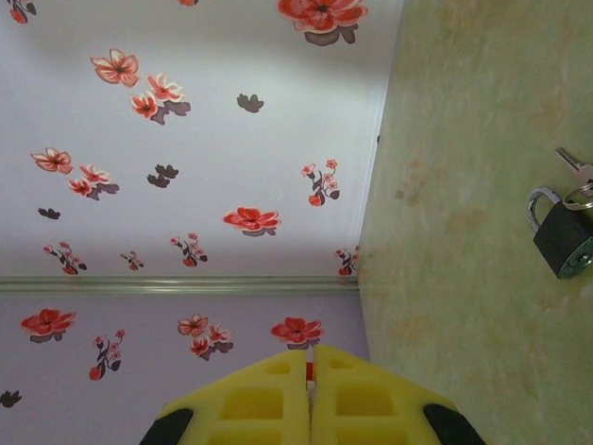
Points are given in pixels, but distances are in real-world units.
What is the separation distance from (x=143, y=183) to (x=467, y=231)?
59.8cm

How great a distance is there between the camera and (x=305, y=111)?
0.60 m

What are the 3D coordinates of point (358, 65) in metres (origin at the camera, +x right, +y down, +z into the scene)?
(0.093, -0.235, 0.549)

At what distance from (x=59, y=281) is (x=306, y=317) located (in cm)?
61.3

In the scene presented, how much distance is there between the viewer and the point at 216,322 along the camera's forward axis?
0.85 m

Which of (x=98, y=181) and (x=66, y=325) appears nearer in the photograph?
(x=98, y=181)

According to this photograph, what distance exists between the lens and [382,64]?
0.55 metres

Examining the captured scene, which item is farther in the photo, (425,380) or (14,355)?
(14,355)

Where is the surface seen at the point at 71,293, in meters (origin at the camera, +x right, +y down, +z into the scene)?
(-0.555, 0.175, 0.905)

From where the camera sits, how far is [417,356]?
0.44 m

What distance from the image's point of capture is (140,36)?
521 millimetres

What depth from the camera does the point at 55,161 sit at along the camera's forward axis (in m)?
0.67

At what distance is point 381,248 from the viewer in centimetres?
61.4

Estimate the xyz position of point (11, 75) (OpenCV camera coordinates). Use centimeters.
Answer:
(-43.3, -22.4, 56.0)

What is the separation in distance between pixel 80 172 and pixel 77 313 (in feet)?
1.23

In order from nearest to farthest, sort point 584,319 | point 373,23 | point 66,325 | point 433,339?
point 584,319, point 433,339, point 373,23, point 66,325

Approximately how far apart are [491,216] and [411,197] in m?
0.19

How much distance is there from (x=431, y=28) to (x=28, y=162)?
700 millimetres

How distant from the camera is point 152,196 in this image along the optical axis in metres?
0.73

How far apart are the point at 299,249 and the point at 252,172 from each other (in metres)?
0.24

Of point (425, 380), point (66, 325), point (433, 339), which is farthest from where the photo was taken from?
point (66, 325)

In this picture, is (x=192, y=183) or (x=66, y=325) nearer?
(x=192, y=183)

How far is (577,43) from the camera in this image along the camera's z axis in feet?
0.63
